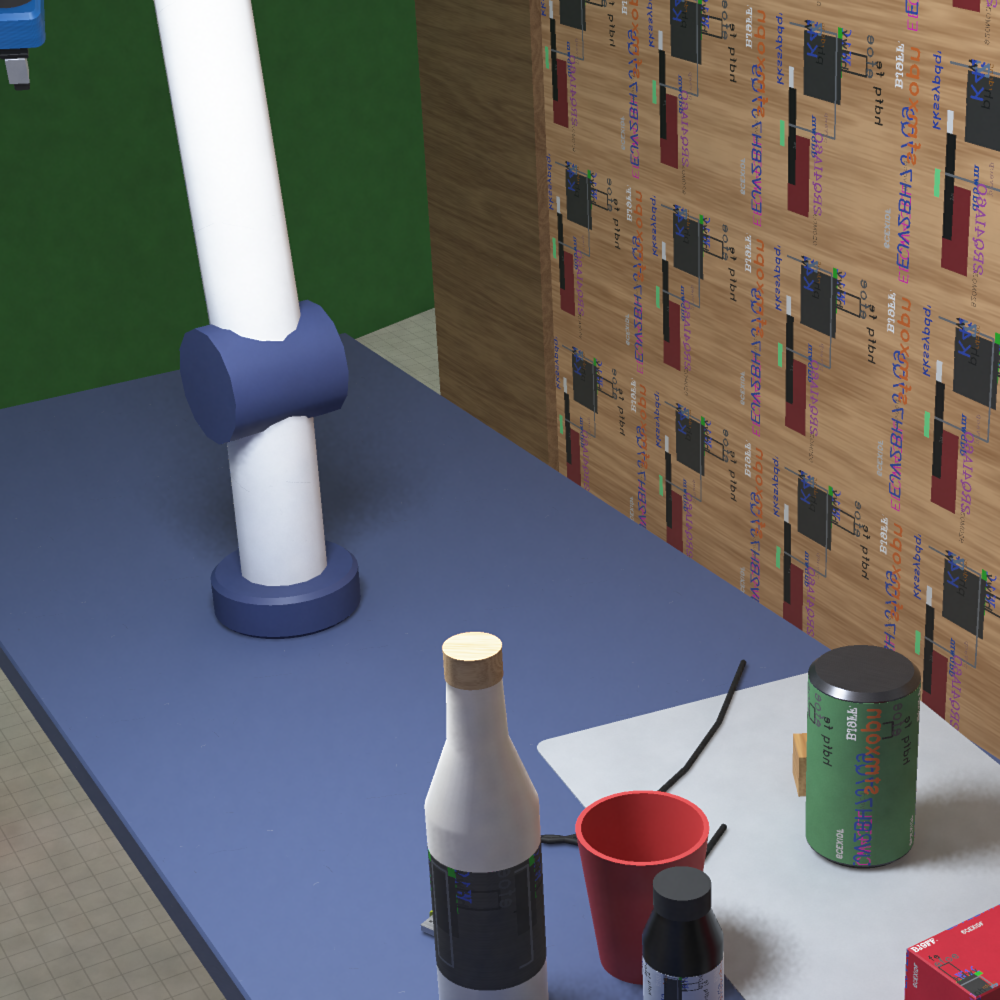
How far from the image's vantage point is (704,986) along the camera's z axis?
1.030 meters

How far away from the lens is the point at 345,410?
1.943 meters

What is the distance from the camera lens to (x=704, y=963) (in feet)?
3.359

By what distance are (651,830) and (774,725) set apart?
24.5 centimetres

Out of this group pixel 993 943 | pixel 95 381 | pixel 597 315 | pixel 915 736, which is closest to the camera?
pixel 993 943

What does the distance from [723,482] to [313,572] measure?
25.14 inches

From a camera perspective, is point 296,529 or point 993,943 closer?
point 993,943

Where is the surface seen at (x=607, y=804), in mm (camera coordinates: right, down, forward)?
(61, 173, 1135)

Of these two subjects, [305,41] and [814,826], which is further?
[305,41]

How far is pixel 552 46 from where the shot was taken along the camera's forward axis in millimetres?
2142

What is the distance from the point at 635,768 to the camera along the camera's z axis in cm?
132.4

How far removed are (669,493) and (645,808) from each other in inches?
40.48

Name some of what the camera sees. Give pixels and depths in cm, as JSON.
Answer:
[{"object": "bottle", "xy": [484, 840], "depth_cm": 102.0}, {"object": "can", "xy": [862, 755], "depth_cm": 117.2}]

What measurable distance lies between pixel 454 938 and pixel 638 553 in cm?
61.6

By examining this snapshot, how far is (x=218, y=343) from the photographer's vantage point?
143.3 centimetres

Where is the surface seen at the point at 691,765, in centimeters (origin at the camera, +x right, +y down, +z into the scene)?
(12.6, 17.5, 132.0)

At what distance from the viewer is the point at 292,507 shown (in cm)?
149.9

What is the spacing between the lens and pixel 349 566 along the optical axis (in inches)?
60.91
